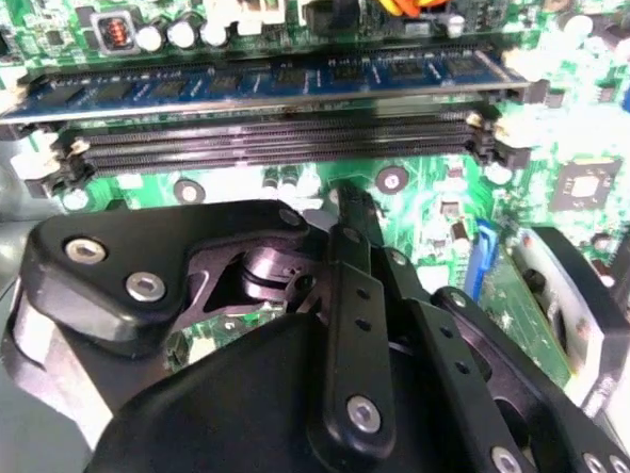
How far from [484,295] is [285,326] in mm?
113

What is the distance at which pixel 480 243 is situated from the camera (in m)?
0.16

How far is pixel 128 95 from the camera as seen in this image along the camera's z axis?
0.11 metres

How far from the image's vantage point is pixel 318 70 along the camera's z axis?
11.5 cm

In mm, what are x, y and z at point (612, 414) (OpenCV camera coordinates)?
(168, 101, 234)

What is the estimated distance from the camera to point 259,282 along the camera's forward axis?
0.11 m

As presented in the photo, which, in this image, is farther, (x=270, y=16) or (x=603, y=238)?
(x=603, y=238)

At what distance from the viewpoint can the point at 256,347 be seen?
7.6 centimetres

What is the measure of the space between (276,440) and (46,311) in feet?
0.14

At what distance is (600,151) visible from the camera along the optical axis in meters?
0.15

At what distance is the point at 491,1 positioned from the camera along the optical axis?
0.12 m

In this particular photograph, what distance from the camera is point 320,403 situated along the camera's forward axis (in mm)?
63

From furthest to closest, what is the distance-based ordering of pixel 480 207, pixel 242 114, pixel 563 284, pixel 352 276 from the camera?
pixel 480 207 → pixel 242 114 → pixel 563 284 → pixel 352 276

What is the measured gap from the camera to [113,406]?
0.201ft

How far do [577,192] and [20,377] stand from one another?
178mm

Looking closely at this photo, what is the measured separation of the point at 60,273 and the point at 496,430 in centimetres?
7.5

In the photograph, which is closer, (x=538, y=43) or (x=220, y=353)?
(x=220, y=353)

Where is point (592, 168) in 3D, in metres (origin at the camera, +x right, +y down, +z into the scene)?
(0.101, -0.025, 0.151)

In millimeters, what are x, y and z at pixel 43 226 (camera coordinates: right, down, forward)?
(-46, -2, 71)

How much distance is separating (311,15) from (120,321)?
84mm

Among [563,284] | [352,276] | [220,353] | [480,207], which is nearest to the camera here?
[220,353]

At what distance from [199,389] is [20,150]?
14.3cm

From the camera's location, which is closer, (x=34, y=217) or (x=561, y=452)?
(x=561, y=452)
